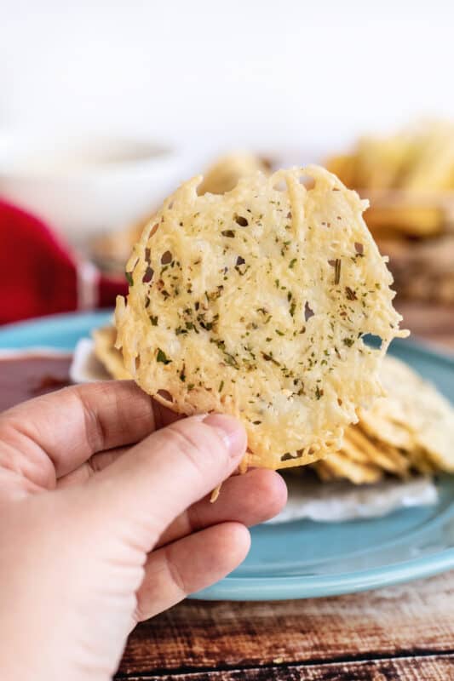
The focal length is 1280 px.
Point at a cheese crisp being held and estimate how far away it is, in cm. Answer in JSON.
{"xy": [261, 309], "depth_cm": 33.8}
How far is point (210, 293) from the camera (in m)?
0.34
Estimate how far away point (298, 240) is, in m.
0.34
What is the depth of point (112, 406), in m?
0.35
